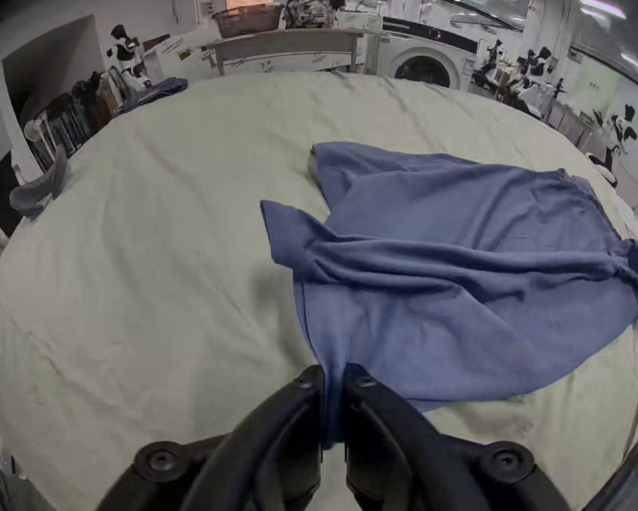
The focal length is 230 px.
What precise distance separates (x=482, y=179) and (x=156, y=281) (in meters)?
0.381

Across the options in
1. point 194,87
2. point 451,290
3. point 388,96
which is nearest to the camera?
point 451,290

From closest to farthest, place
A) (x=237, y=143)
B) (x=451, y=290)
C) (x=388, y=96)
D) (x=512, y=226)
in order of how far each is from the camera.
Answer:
(x=451, y=290)
(x=512, y=226)
(x=237, y=143)
(x=388, y=96)

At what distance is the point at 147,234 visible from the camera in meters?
0.202

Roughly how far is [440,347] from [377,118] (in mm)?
374

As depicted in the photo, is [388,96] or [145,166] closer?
[145,166]

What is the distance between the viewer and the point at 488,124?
0.411 meters

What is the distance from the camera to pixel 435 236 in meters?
0.200

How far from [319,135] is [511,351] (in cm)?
34.3

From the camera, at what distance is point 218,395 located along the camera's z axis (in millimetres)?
129

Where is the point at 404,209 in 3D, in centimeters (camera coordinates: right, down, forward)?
(8.3, -4.5, 21.5)

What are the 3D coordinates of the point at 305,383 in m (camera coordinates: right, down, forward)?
(-0.007, 0.057, 0.094)

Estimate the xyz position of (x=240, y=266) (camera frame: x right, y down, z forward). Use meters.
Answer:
(-0.064, 0.009, 0.184)

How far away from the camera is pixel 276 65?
163.1 cm

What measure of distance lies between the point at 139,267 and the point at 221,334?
11.6 cm

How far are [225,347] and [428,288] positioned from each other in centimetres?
15.9

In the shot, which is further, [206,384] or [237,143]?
[237,143]

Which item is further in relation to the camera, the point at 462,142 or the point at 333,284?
the point at 462,142

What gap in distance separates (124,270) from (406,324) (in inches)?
10.32

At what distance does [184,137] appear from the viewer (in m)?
0.321

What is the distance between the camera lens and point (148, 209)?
8.79 inches

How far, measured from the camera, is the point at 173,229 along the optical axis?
20.6 cm

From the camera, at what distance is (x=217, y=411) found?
123 millimetres
